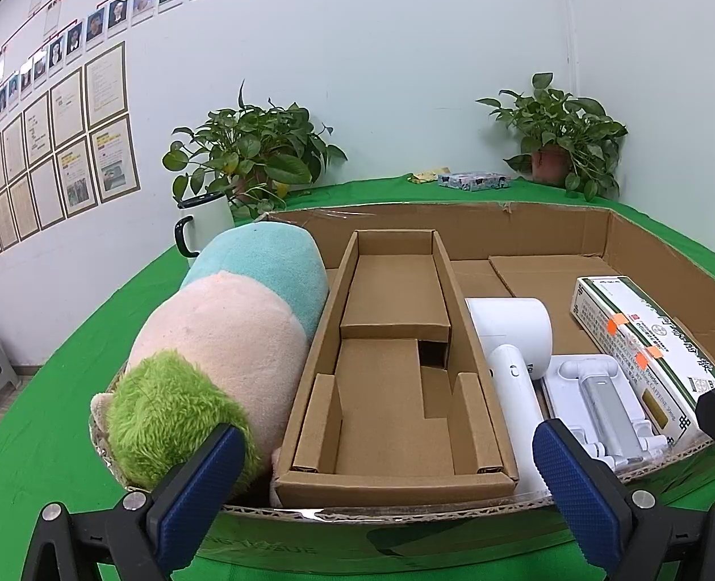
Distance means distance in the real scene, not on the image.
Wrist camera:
How far is it from the point at (353, 481) over to the point at (395, 211)?
32.8 centimetres
Estimate depth: the cardboard insert at (392, 384).
16.9 centimetres
Find a small packet and give the pixel.
(472, 180)
In this picture, how far from the camera is the point at (253, 432)?
10.7 centimetres
Would you say the shallow cardboard box at (608, 231) or the point at (93, 274) is farther from the camera?
the point at (93, 274)
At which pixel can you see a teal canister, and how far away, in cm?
I don't see any teal canister in this image.
